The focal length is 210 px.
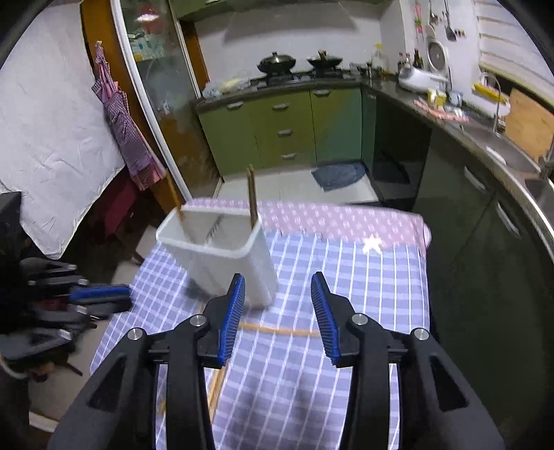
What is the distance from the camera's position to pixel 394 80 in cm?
119.0

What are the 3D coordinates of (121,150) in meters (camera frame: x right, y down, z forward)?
(-0.934, -0.475, 0.982)

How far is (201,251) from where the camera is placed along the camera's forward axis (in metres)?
0.227

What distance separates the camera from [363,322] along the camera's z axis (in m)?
0.073

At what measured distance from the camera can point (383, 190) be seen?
133.8 cm

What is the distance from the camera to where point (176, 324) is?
0.327 metres

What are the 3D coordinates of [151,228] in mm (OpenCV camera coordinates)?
(-1126, 4, 1718)

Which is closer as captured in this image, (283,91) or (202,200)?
(202,200)

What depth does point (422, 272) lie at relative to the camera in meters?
0.311

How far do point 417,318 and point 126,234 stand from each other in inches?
66.04

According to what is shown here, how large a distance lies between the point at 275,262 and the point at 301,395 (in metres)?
0.234

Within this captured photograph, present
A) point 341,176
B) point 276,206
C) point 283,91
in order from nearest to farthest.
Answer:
point 276,206
point 283,91
point 341,176

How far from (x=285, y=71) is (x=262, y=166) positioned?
86.5 centimetres

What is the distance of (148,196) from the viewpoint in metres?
1.465

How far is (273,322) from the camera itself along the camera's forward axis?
0.309 m

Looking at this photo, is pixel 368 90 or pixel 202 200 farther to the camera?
pixel 368 90

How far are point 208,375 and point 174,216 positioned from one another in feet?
0.814

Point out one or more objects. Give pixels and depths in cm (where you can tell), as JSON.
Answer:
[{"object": "checked tablecloth", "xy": [359, 282], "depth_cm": 32.6}, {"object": "white two-compartment utensil holder", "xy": [221, 252], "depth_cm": 22.0}, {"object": "cloth-covered table", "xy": [398, 225], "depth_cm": 38.9}, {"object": "white sheet", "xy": [45, 138]}, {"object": "sink", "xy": [501, 152]}]
